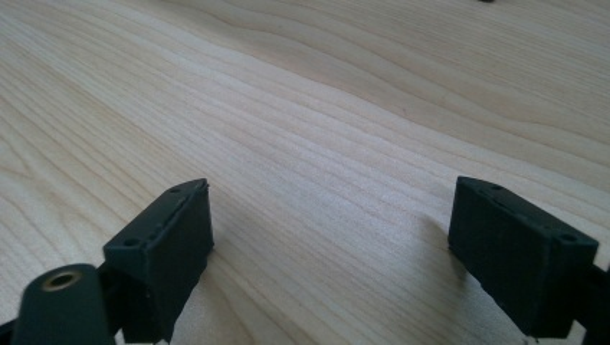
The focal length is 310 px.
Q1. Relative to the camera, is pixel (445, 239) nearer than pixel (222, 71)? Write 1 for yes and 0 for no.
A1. 1

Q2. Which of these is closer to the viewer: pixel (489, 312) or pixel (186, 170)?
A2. pixel (489, 312)

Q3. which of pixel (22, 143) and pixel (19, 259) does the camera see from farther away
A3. pixel (22, 143)

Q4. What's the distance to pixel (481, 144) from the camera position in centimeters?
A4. 12.2

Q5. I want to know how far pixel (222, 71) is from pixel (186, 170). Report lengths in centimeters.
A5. 5.2

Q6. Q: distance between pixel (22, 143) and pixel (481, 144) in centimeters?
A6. 18.1

